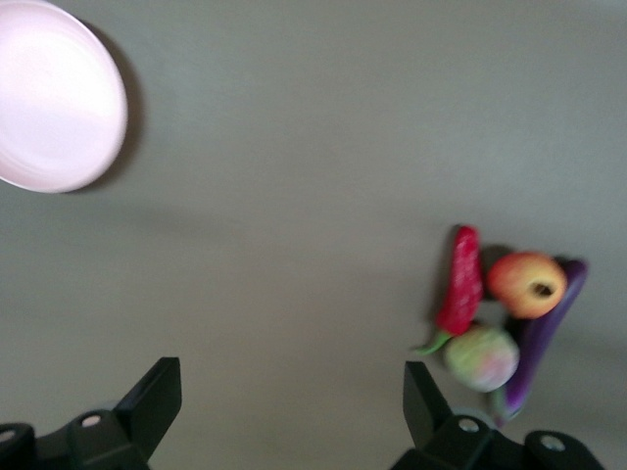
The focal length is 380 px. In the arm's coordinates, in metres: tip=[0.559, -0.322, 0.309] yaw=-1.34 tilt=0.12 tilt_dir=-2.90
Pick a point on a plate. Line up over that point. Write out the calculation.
Plate: at (64, 112)
Spot straight below the gripper: (307, 238)
Error right in the image ≈ -0.273 m
Error up in the image ≈ 0.154 m
Image right, in the arm's axes = (cos(yaw), sin(yaw)) = (cos(-1.34), sin(-1.34)) = (0.229, -0.973)
Image up, in the arm's axes = (-sin(yaw), cos(yaw)) = (0.973, 0.229)
Move = error right * image right + error up * image up = -0.273 * (0.229, -0.973) + 0.154 * (0.973, 0.229) = (0.087, 0.301) m
New position = tip + move = (0.559, -0.322) + (0.087, 0.301) = (0.646, -0.021) m
Length of the move = sqrt(0.087^2 + 0.301^2) = 0.313 m
Already lined up (within 0.02 m)? 0.313 >= 0.02, so no
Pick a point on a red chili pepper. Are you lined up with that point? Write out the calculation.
Red chili pepper: at (464, 294)
Spot straight below the gripper: (307, 238)
Error right in the image ≈ 0.185 m
Error up in the image ≈ -0.063 m
Image right, in the arm's axes = (cos(yaw), sin(yaw)) = (cos(-1.34), sin(-1.34)) = (0.229, -0.973)
Image up, in the arm's axes = (-sin(yaw), cos(yaw)) = (0.973, 0.229)
Move = error right * image right + error up * image up = 0.185 * (0.229, -0.973) + (-0.063) * (0.973, 0.229) = (-0.019, -0.194) m
New position = tip + move = (0.559, -0.322) + (-0.019, -0.194) = (0.540, -0.516) m
Length of the move = sqrt((-0.019)^2 + (-0.194)^2) = 0.195 m
Lined up (within 0.02 m)? 0.195 >= 0.02, so no
